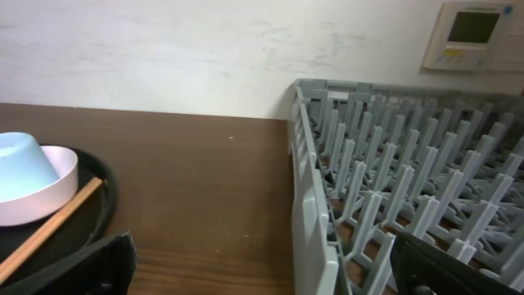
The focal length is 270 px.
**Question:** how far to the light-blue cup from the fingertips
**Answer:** 33.6 centimeters

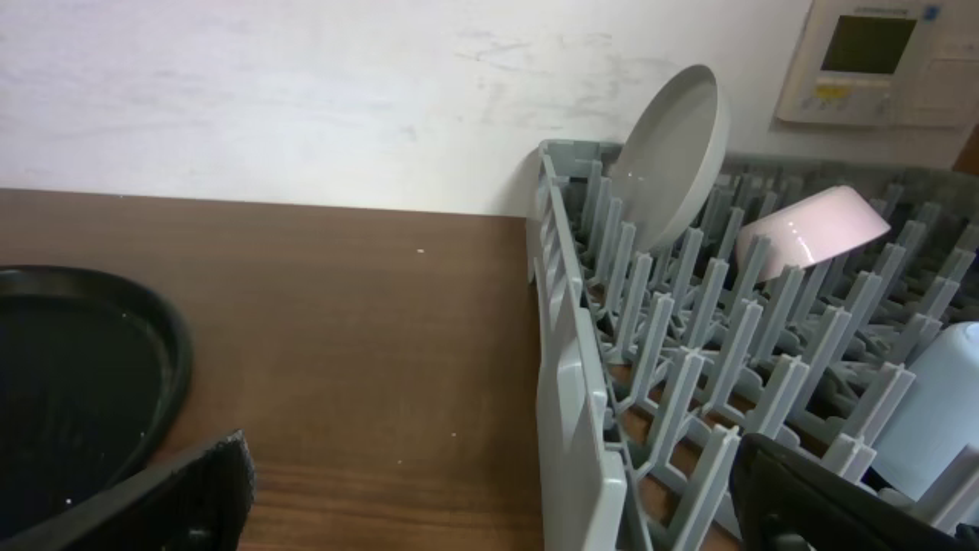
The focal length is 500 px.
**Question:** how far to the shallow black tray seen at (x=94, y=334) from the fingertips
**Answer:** 40.9 centimeters

